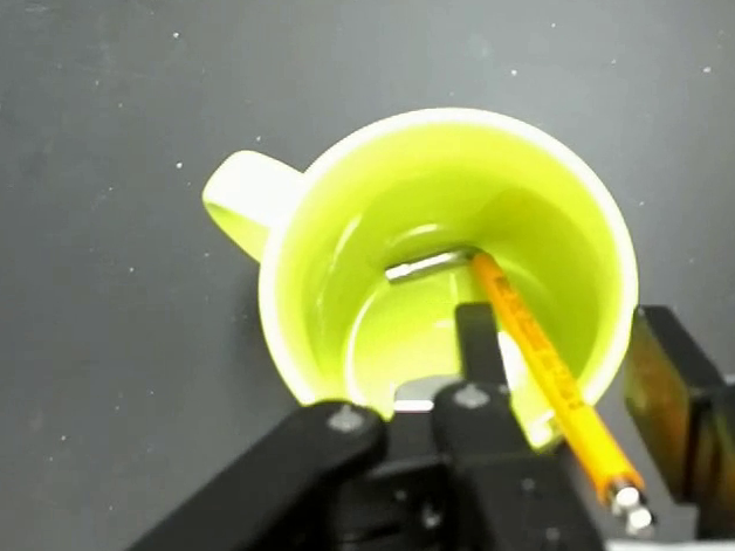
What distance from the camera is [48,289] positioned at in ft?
1.030

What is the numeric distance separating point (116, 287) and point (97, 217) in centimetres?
2.9

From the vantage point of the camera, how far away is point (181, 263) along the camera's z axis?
0.310 metres

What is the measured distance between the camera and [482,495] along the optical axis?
9.6cm

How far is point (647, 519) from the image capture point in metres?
0.138

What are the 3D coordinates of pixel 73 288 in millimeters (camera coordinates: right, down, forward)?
(-105, 4, 313)

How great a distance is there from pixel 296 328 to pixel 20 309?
151 mm

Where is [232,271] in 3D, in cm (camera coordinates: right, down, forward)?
(-4.8, -0.1, 30.7)

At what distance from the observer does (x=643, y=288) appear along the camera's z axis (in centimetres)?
28.5

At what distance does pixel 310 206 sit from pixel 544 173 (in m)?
0.057

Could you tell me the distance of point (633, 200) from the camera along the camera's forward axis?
29.5cm

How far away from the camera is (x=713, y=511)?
12.5 centimetres

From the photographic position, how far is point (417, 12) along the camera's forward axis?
329mm

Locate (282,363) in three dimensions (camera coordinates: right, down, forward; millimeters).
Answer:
(-19, 19, 191)

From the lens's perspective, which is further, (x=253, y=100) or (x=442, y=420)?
(x=253, y=100)

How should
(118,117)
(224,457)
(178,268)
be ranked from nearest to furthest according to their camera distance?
(224,457) < (178,268) < (118,117)

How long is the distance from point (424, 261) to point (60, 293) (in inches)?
5.19

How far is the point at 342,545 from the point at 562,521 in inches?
1.55

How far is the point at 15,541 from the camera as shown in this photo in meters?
0.288

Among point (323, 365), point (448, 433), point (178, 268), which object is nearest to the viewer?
point (448, 433)

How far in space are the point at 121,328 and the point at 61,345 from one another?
0.071 feet

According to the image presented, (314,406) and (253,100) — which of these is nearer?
(314,406)

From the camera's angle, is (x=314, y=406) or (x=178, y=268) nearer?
(x=314, y=406)
